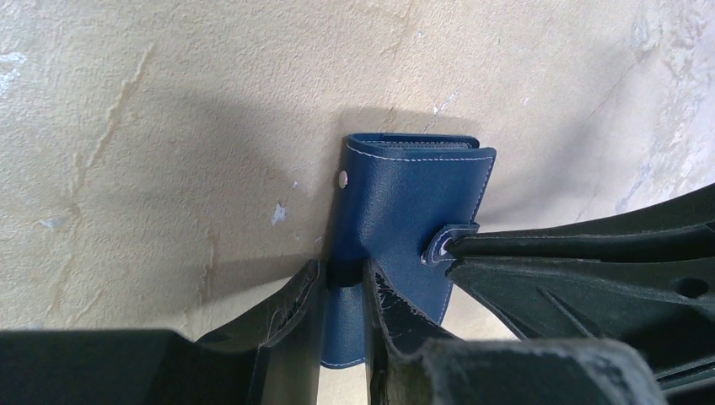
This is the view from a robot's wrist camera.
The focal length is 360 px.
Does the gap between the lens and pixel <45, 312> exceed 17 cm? no
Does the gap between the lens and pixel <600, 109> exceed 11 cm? yes
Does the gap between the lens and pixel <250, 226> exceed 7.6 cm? yes
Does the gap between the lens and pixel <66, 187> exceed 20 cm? no
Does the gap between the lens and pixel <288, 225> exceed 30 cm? no
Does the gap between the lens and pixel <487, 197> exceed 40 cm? no
